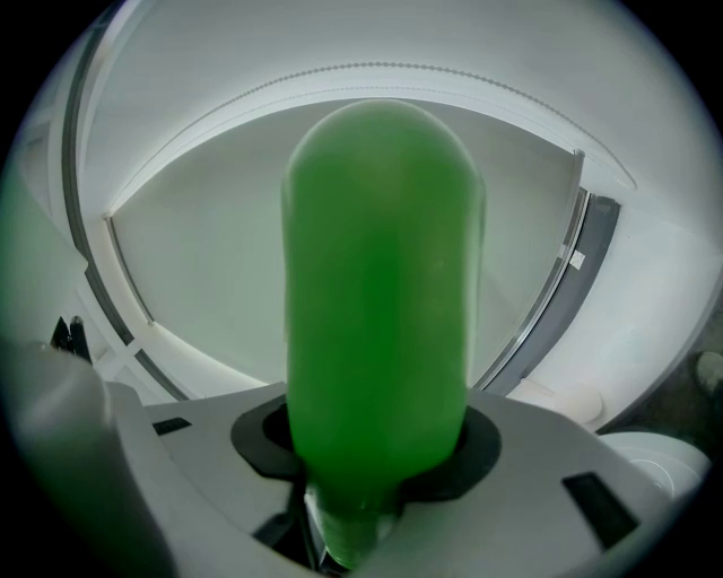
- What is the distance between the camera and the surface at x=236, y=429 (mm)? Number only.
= 41
